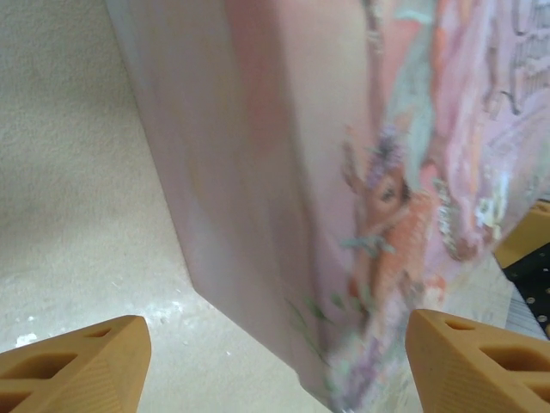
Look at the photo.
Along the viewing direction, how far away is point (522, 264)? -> That's 25.6 cm.
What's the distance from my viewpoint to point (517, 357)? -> 7.0 cm.
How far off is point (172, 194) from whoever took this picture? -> About 12.9 cm from the camera.
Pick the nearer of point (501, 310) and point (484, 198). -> The nearer one is point (484, 198).
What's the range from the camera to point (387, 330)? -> I'd say 10.5 cm.
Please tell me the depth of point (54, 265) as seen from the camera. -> 11.7 cm, roughly.
